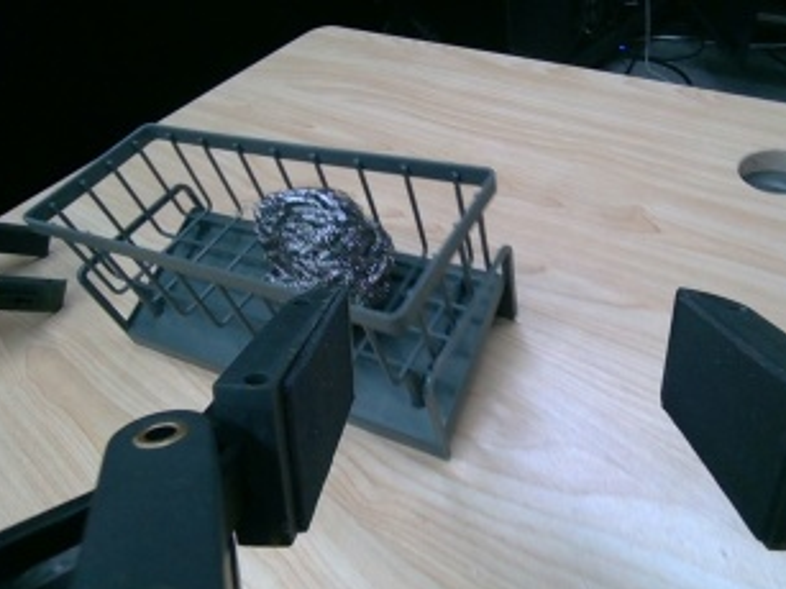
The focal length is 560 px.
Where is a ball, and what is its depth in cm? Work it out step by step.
Pixel: (321, 242)
Edges: (254, 224), (394, 256)
Size in pixels = √((394 − 254)² + (256 − 224)²) = 144 px
Real size ≈ 6.4 cm
Depth = focal length × real size / size in pixels = 560 × 6.4 / 144 = 24.9 cm
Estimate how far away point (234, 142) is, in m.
0.306
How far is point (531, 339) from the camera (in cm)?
31.0
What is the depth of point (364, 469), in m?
0.272
